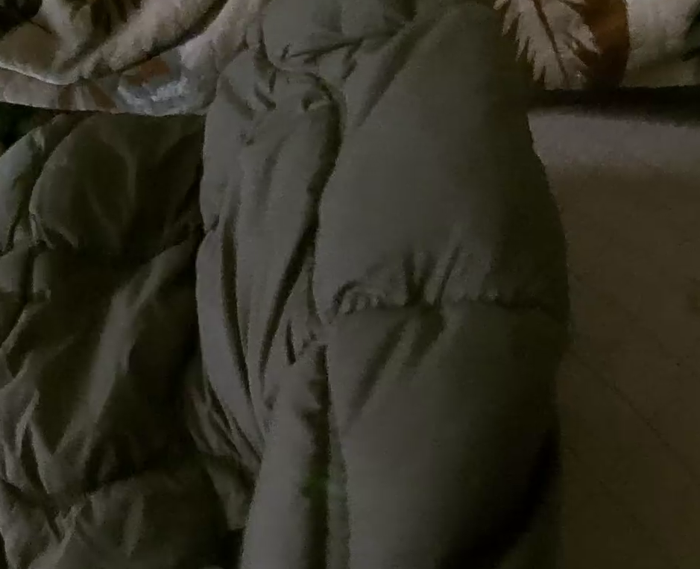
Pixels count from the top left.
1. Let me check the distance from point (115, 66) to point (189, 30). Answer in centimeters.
Approx. 6.4 cm
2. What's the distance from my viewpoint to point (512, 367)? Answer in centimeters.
Approx. 6.7 cm
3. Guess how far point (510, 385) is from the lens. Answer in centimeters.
Approx. 6.6 cm
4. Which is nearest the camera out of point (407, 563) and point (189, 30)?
Point (407, 563)
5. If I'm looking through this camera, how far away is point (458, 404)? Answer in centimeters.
Approx. 6.5 cm
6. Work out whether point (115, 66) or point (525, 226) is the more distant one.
Point (115, 66)
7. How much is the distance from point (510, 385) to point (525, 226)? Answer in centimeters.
Approx. 2.7 cm
